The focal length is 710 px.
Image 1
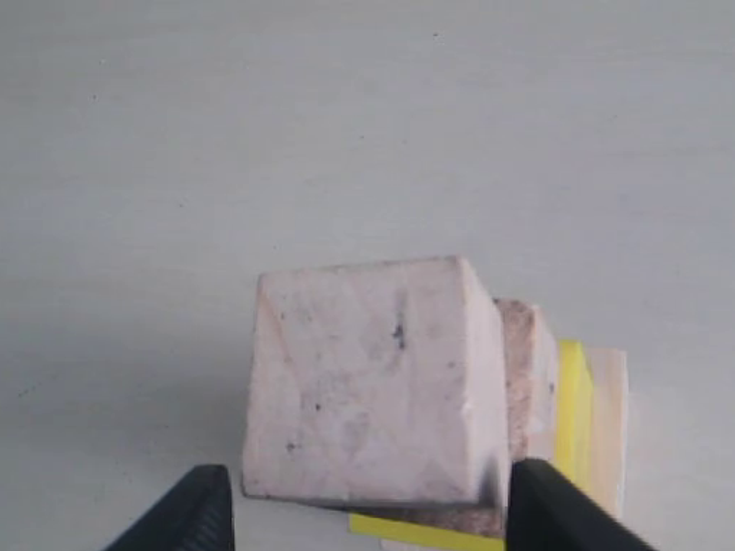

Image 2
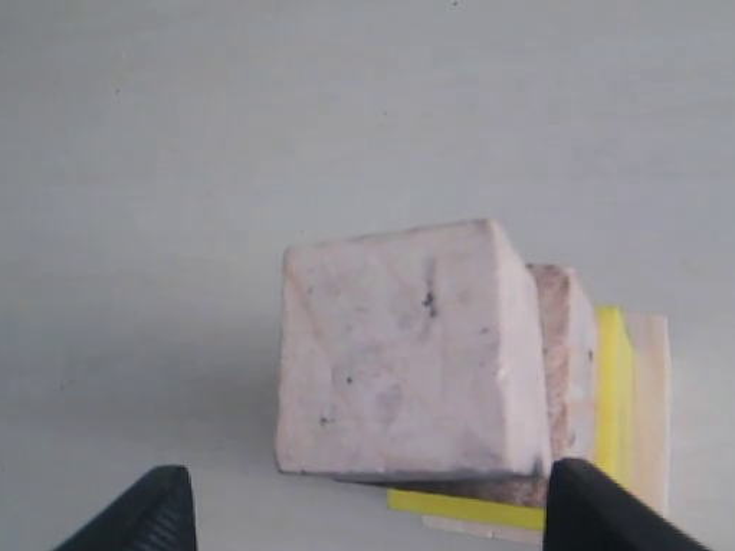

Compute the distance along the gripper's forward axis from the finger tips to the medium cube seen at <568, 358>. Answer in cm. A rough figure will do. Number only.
3
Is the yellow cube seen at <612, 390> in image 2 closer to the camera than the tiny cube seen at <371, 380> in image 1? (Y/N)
N
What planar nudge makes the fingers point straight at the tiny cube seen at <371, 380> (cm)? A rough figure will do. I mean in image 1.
right by 0, up by 2
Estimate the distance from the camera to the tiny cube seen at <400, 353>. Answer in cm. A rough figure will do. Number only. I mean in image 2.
12
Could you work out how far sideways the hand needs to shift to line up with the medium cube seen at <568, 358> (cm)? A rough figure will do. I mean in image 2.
right by 4
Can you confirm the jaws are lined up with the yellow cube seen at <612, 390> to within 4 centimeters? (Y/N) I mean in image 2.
N
